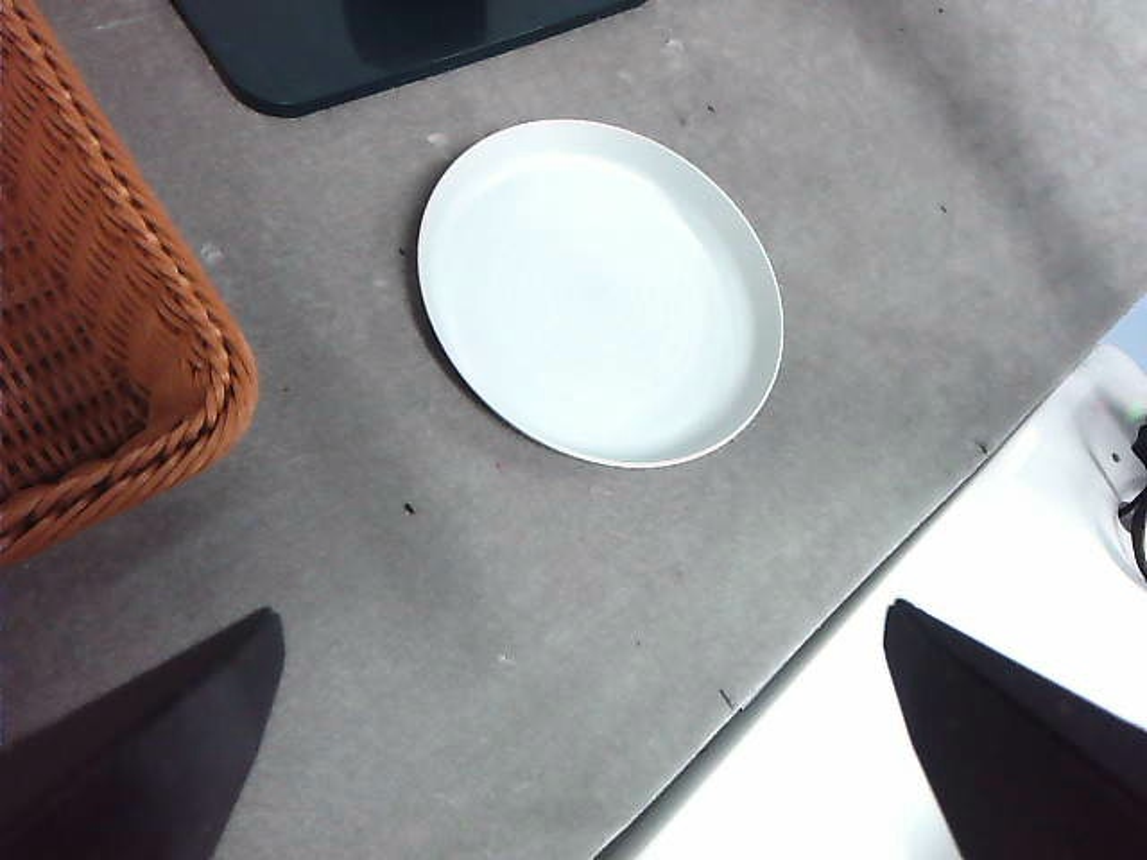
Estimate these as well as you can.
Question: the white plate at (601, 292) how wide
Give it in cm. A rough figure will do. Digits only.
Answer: 19

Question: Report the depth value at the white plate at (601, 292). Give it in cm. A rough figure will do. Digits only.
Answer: 41

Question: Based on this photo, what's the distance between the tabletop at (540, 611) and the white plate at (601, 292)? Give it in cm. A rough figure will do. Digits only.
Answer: 16

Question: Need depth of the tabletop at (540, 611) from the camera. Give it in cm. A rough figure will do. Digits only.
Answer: 34

